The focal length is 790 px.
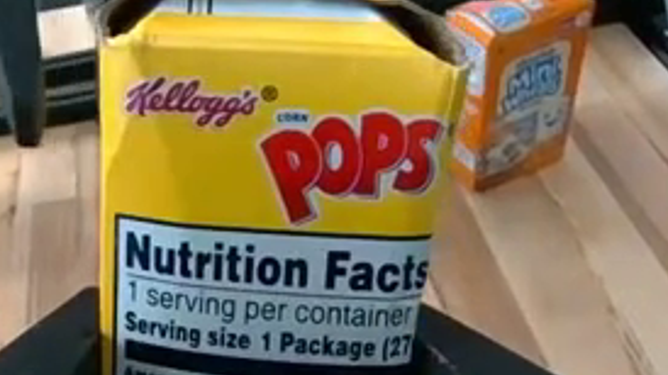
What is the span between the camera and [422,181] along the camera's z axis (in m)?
0.084

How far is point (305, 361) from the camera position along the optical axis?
84 mm

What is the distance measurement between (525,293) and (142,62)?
444mm

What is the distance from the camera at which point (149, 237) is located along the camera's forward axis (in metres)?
0.082

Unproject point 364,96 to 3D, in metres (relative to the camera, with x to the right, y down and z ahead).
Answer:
(0.003, -0.009, 0.080)

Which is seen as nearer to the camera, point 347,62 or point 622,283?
point 347,62

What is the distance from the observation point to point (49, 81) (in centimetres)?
64.6

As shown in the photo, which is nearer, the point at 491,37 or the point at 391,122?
the point at 391,122

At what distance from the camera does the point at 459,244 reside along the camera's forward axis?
20.62 inches

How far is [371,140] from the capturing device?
0.081 m

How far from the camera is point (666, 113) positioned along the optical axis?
61.0cm

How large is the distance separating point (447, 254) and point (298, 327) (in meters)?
0.442

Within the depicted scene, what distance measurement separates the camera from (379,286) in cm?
8.5

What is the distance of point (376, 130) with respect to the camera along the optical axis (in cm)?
8.1

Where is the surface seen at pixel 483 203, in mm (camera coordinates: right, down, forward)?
(95, 10, 550)

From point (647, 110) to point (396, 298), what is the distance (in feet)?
1.876

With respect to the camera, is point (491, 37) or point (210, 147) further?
point (491, 37)

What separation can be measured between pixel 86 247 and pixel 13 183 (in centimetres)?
10.0

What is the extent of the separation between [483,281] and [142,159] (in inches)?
17.30

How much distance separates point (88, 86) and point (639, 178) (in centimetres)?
41.4

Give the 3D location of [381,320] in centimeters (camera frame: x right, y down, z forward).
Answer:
(0.5, 1.4, 8.6)
